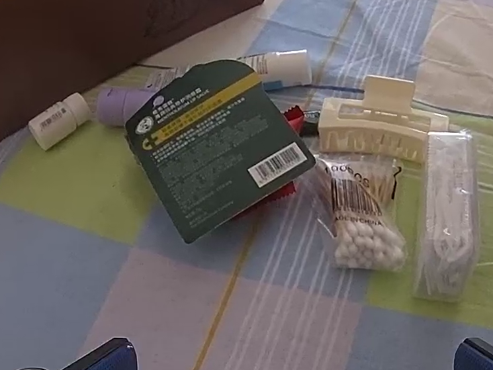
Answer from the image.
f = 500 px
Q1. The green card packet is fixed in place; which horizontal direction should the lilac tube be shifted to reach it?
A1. right

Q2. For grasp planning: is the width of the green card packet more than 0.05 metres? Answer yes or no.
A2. yes

